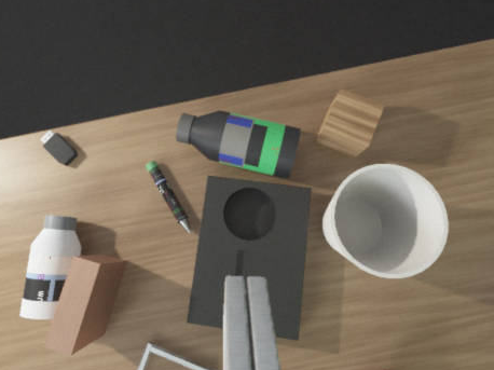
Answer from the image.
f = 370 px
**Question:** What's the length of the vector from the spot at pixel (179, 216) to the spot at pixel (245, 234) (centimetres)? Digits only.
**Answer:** 6.9

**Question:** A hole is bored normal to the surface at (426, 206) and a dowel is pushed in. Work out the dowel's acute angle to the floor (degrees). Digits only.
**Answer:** 8

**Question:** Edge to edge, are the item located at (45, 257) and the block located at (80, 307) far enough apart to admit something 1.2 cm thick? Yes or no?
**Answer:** no

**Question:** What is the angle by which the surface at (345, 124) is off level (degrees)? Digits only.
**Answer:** 0

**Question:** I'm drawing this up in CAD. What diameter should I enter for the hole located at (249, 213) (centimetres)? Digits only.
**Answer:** 5.1

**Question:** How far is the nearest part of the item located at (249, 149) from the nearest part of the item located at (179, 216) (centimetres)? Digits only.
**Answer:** 3.4

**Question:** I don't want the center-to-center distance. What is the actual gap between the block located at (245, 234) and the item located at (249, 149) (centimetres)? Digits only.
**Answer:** 0.6

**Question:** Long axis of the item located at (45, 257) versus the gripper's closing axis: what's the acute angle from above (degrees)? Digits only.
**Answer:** 88

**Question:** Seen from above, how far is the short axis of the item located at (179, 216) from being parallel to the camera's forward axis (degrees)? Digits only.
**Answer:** 58

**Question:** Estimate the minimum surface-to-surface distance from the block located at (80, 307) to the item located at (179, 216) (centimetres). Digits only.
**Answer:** 6.5

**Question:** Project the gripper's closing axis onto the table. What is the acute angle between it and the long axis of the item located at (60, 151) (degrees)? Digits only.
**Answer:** 41

